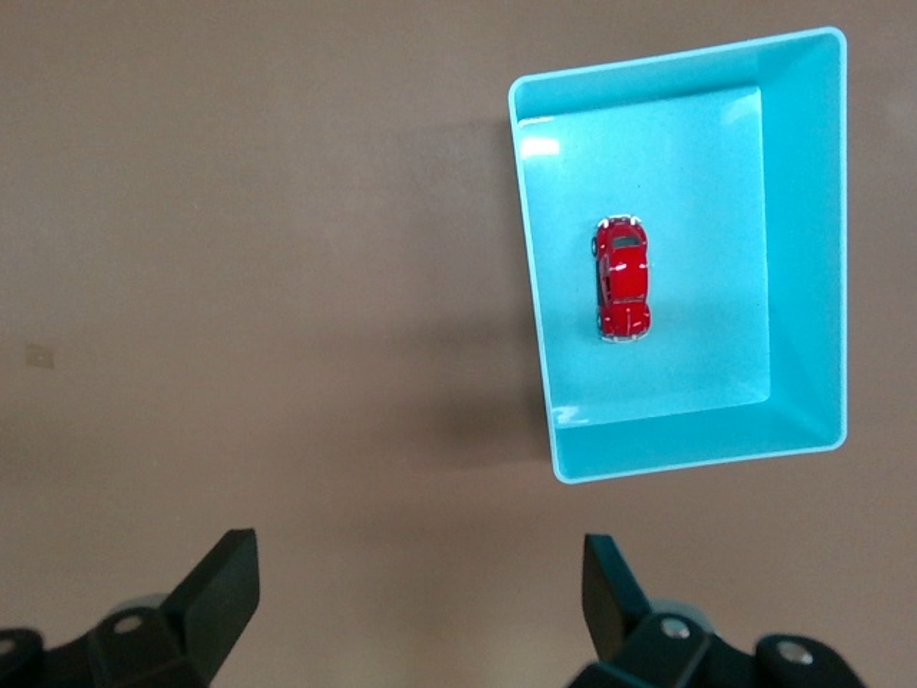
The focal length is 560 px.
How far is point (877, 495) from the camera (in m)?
0.56
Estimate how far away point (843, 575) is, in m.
0.58
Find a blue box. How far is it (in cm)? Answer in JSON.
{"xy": [718, 144], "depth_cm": 49.6}
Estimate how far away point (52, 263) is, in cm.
52.8
